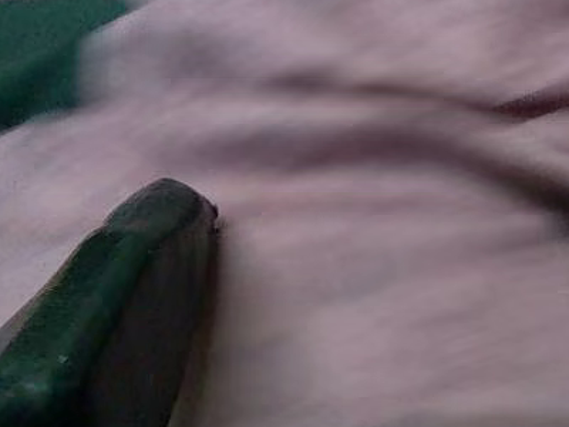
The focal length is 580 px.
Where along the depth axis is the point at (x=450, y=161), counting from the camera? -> approximately 0.094 metres
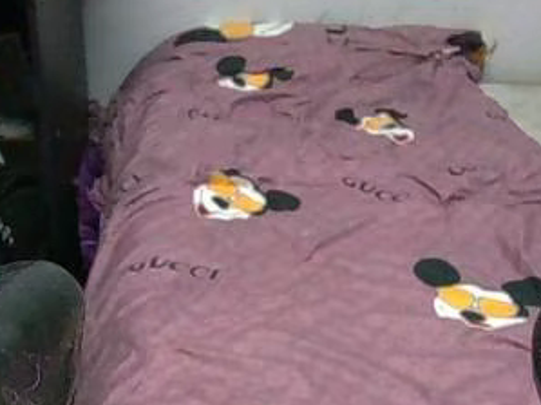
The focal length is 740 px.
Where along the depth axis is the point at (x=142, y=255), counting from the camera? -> approximately 0.809 metres
